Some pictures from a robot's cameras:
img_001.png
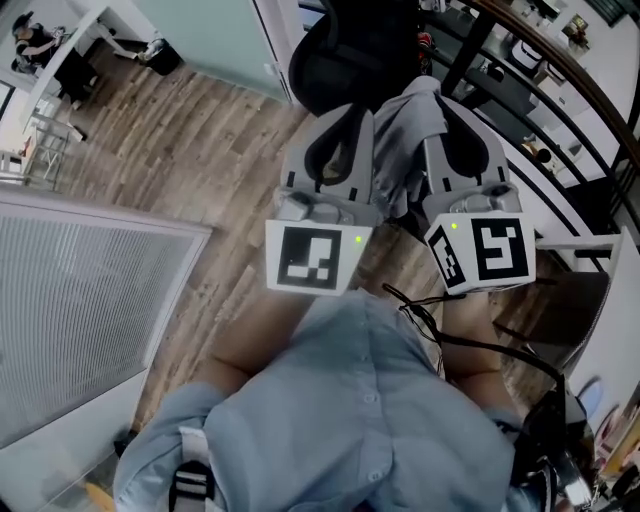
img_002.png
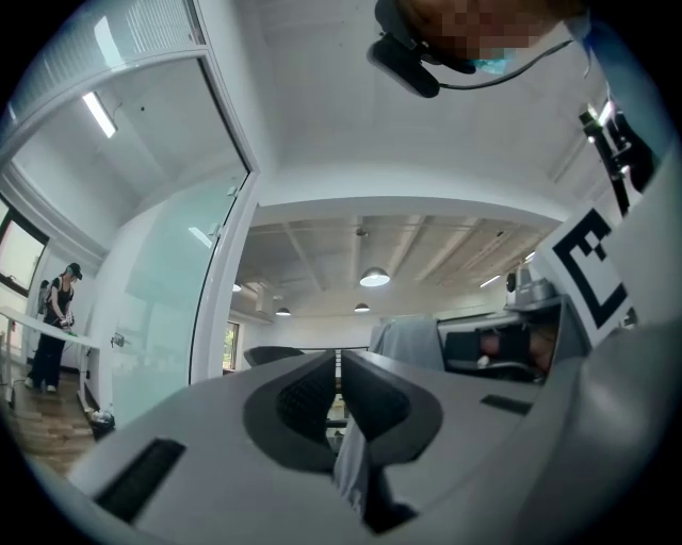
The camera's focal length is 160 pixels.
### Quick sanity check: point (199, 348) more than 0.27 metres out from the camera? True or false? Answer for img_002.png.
True

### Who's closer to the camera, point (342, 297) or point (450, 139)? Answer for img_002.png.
point (450, 139)

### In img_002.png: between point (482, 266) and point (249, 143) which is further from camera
point (482, 266)

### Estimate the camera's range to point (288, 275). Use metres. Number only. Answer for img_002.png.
5.13

